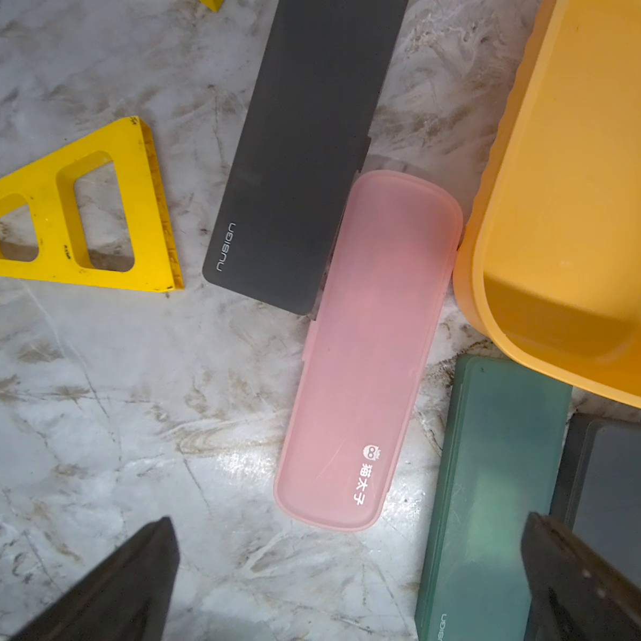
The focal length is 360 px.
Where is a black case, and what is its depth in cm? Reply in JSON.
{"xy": [303, 149], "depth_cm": 20.7}
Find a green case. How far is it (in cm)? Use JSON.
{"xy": [492, 489], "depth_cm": 23.3}
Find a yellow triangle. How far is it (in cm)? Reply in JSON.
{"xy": [75, 211], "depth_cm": 22.1}
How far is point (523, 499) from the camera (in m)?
0.23
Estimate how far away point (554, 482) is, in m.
0.23
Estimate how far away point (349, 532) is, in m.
0.25
